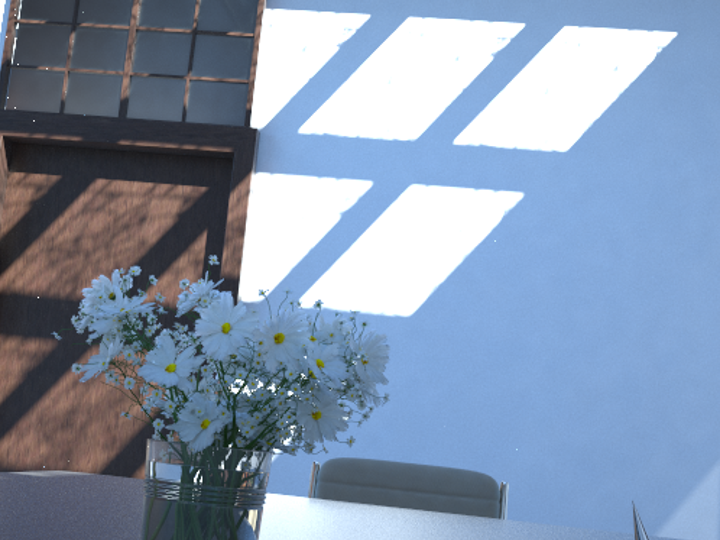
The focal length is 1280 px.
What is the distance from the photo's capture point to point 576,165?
244 inches

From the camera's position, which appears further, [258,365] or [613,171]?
[613,171]

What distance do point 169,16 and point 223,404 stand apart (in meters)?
5.49

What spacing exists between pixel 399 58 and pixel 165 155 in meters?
1.28

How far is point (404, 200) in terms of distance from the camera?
625 centimetres

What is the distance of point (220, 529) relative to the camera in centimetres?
118

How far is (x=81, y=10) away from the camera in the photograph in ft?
21.3

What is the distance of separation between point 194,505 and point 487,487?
8.19 ft

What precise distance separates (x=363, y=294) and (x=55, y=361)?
1.58 m

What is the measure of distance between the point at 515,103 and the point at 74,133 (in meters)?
2.20

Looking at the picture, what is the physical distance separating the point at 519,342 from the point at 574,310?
0.98 ft

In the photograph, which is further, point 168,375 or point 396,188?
point 396,188

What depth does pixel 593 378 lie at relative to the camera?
19.8 ft

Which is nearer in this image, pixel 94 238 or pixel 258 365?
pixel 258 365

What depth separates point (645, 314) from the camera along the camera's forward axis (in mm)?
6070

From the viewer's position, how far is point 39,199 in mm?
6490

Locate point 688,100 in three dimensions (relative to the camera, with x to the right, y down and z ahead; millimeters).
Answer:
(1583, -817, 6190)

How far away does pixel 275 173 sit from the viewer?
6.33m

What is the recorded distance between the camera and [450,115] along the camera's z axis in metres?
6.29

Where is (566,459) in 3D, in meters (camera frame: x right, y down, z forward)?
(0.95, 0.88, 6.01)

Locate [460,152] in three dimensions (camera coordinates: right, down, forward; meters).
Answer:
(0.49, -0.57, 6.26)
